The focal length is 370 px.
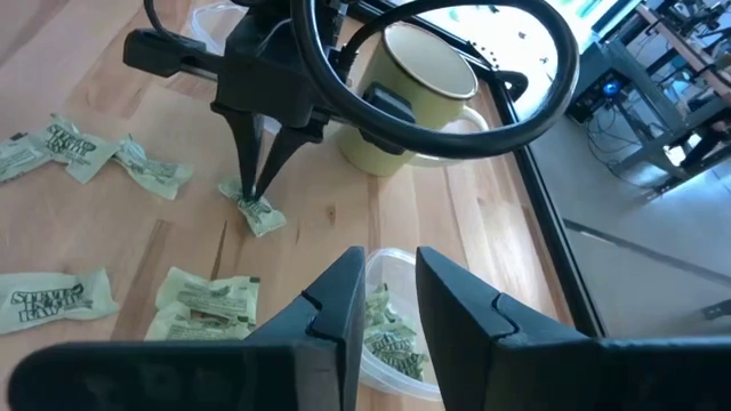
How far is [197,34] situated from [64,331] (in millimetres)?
268

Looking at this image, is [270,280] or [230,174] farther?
[230,174]

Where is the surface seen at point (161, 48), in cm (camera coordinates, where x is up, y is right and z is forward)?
(9.0, -11.8, 21.6)

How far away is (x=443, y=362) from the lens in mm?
86

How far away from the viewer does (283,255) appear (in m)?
0.280

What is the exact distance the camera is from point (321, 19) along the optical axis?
0.216 metres

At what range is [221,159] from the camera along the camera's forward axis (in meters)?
0.304

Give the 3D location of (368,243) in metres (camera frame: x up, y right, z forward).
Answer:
(-0.035, 0.004, 0.322)

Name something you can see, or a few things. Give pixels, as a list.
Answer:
- yellowish cup (414,99)

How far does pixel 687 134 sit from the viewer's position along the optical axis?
2767mm

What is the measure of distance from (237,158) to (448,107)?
0.179 m

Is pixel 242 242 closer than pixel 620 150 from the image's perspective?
Yes

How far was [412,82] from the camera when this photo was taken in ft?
0.939

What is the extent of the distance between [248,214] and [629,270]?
8.530ft

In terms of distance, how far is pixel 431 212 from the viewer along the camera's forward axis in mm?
383

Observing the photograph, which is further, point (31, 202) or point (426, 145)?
point (31, 202)

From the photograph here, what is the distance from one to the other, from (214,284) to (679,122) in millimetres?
3447

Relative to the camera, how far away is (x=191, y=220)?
262mm
